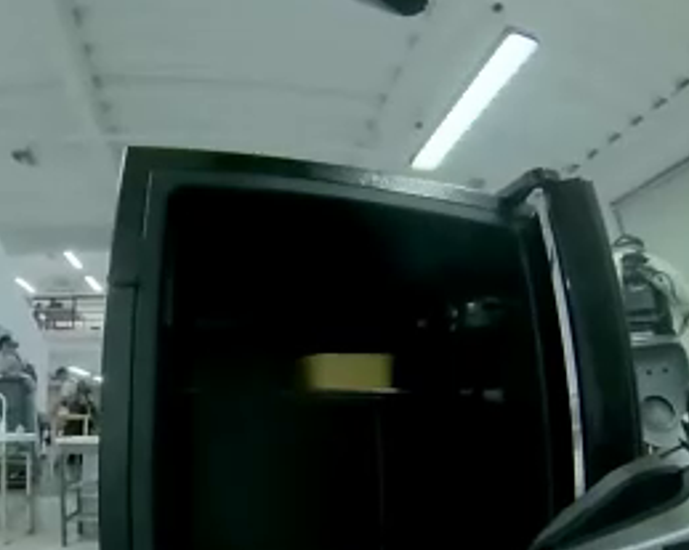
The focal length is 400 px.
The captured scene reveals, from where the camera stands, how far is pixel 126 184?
0.280 meters

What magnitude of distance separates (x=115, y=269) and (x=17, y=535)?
355.2 cm

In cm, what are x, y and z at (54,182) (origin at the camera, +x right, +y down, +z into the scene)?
(-244.7, -90.9, 302.2)

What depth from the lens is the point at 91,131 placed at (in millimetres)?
2382

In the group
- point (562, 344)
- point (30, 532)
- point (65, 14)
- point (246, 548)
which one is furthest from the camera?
point (30, 532)

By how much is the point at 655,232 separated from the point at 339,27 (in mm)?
3018

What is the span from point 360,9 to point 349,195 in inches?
90.01

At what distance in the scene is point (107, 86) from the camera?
233.2 centimetres

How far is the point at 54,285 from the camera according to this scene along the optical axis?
3965mm

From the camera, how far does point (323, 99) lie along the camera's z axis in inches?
108.97

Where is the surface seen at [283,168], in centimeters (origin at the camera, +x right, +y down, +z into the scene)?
(-4.8, -8.8, 32.9)

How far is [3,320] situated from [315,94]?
4186mm

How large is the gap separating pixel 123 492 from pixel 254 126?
3.056 m

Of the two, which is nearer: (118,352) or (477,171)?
(118,352)

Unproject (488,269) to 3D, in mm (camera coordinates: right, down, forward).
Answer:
(147, -8, 411)

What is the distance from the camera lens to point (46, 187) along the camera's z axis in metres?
3.048

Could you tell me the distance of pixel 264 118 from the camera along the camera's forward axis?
2881mm

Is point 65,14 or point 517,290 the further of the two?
point 65,14

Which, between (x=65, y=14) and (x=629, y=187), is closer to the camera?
(x=65, y=14)

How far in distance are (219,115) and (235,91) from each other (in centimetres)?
25.3

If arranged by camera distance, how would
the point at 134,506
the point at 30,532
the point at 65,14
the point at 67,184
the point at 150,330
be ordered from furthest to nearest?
the point at 67,184 > the point at 30,532 > the point at 65,14 > the point at 150,330 > the point at 134,506

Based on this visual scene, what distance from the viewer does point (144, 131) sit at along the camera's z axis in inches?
109.67

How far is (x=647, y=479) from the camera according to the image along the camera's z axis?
0.555ft
